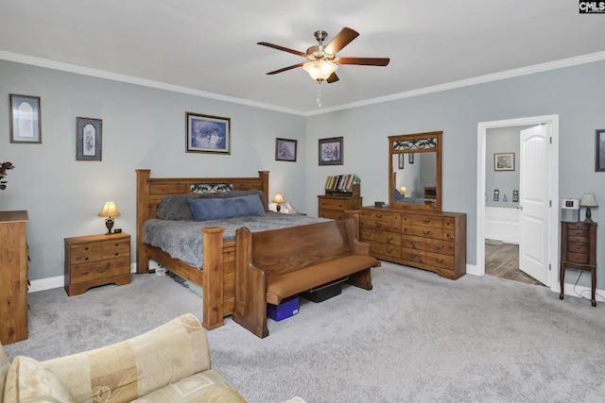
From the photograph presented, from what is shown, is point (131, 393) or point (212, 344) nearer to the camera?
point (131, 393)

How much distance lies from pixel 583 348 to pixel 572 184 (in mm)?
1934

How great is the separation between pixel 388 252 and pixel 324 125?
2755 millimetres

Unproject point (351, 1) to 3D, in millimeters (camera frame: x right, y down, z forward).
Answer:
(363, -1495, 2471)

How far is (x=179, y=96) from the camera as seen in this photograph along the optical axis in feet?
15.9

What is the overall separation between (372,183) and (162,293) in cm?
363

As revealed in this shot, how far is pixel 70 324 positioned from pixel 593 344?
14.5 feet

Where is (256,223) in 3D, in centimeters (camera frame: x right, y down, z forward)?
(-56, 27, 404)

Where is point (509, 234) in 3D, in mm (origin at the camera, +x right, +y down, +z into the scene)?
(4088, 655, 6555)

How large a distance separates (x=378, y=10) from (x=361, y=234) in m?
3.42

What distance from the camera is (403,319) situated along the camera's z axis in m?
3.10

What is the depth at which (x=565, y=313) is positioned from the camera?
322cm

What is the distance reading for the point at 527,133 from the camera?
4516 millimetres

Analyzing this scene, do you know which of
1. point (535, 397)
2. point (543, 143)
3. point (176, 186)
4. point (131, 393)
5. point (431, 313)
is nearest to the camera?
point (131, 393)

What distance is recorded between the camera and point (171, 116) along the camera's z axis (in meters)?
4.79

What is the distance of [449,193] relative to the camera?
474 centimetres

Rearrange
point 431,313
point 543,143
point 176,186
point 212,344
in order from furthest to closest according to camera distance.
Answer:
point 176,186 > point 543,143 > point 431,313 > point 212,344

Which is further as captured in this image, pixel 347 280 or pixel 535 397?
pixel 347 280

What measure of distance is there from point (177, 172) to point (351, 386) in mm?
3869

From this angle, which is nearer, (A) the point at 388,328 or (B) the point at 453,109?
(A) the point at 388,328

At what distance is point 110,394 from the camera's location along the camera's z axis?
4.23 feet

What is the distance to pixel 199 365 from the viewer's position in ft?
4.98

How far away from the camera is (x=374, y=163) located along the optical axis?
561 centimetres
